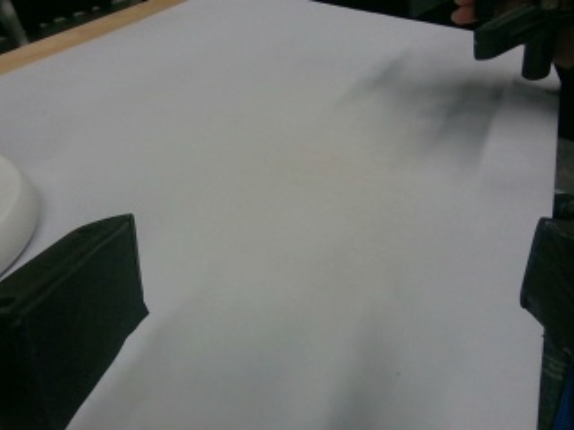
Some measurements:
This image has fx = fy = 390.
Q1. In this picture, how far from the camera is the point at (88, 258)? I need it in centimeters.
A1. 7.3cm from the camera.

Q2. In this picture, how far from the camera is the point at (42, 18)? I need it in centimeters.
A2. 180.1cm from the camera.

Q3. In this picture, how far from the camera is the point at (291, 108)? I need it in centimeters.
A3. 36.1cm from the camera.

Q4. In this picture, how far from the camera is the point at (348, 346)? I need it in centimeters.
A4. 19.6cm from the camera.

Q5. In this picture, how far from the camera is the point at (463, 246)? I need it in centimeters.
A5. 24.6cm from the camera.

